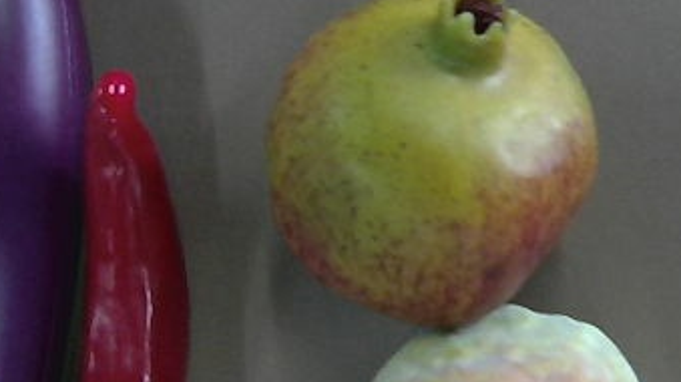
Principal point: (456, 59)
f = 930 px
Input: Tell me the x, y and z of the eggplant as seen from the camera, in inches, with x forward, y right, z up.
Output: (9.8, -4.7, 0.2)
